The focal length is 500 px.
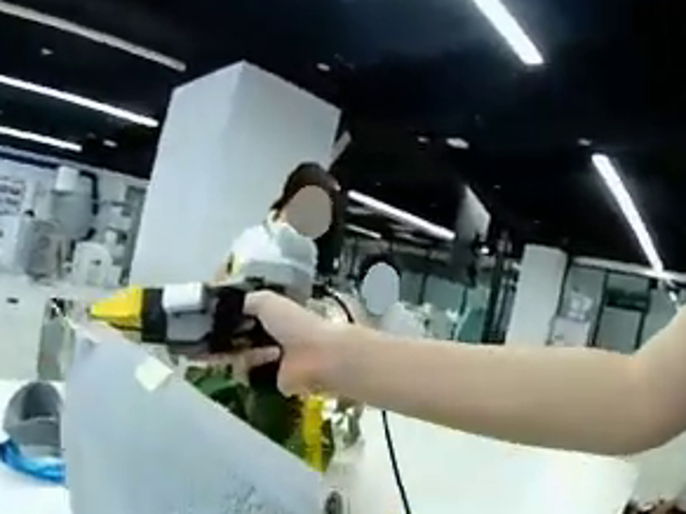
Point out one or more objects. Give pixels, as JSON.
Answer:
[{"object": "towel", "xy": [165, 487]}]

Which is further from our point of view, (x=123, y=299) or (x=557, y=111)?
(x=557, y=111)

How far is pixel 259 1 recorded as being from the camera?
3.01m

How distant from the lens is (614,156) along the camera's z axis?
3.88m

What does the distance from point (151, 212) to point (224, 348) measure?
3.94 m

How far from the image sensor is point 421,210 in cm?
536.7

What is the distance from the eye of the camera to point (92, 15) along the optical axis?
3220 millimetres

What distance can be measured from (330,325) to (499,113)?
388.0 cm

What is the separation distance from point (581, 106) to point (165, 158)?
3.40 metres

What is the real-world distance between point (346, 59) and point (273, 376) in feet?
11.65

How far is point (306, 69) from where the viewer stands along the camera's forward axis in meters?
3.81

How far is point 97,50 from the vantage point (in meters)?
3.83

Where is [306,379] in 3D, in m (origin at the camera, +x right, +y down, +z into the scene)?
(-0.028, 0.093, 0.371)

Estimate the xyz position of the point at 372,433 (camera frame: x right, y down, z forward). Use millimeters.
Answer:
(79, 477, 1294)

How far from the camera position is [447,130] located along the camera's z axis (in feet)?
14.16

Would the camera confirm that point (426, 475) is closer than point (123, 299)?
No

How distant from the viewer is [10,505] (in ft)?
1.68

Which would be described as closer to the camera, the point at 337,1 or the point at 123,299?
the point at 123,299
